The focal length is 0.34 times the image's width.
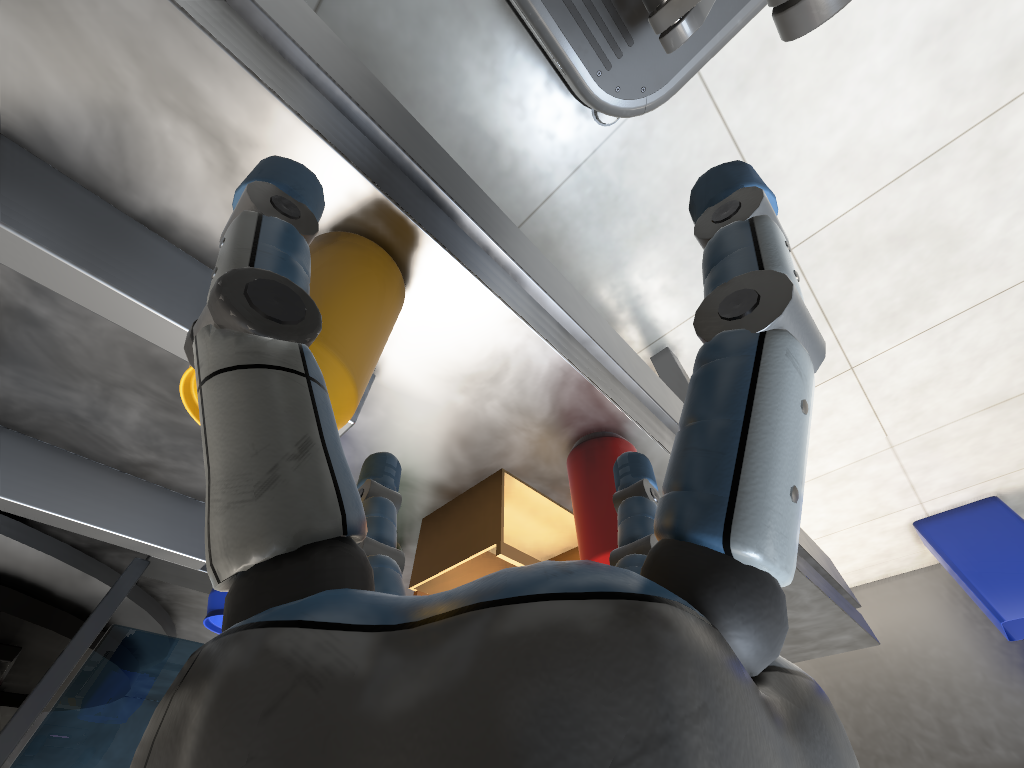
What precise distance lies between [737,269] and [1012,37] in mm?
1460

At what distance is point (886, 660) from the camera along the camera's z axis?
2268 millimetres

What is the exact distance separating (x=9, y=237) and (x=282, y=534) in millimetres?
243

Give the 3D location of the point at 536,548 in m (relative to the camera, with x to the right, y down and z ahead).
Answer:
(0.028, 0.188, 0.436)

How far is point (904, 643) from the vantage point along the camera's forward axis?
7.399 feet

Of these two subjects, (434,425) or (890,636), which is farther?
(890,636)

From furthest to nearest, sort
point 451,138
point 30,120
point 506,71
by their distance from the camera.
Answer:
point 451,138 → point 506,71 → point 30,120

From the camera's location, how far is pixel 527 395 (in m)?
0.292

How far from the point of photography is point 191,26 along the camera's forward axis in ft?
0.524

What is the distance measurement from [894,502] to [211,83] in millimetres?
2798

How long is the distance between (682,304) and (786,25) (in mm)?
996

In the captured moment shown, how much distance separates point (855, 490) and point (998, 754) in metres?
1.472

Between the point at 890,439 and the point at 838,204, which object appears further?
the point at 890,439

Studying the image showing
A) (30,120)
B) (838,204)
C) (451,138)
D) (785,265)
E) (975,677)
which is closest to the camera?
(785,265)

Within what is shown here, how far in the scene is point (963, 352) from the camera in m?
1.331

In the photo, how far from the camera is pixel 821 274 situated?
1146 mm

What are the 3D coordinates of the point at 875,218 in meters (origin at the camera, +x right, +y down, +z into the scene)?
(0.998, -0.454, 1.044)

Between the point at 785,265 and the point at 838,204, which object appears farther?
the point at 838,204

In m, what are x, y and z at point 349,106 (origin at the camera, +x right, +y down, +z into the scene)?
(-0.093, -0.159, 0.218)

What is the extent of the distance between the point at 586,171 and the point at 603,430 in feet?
2.883

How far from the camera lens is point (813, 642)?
0.653 m

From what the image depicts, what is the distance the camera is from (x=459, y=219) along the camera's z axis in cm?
25.7

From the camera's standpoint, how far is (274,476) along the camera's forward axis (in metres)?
0.045
